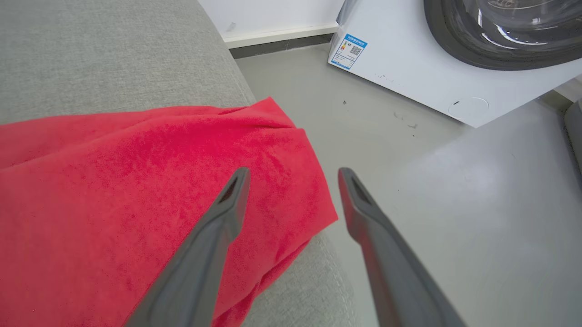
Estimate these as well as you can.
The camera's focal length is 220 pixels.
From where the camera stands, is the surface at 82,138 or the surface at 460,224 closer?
The surface at 82,138.
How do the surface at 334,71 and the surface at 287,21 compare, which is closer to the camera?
The surface at 287,21.
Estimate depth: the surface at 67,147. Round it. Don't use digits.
Thirteen centimetres.
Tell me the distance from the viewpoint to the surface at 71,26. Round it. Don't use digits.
Eighteen centimetres.
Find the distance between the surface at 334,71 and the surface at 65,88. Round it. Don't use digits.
Seventy centimetres.
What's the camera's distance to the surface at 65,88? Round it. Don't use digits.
Fifteen centimetres.
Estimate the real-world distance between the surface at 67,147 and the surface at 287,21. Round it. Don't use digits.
Sixty-three centimetres.
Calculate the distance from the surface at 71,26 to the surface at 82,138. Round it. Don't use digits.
Twelve centimetres.
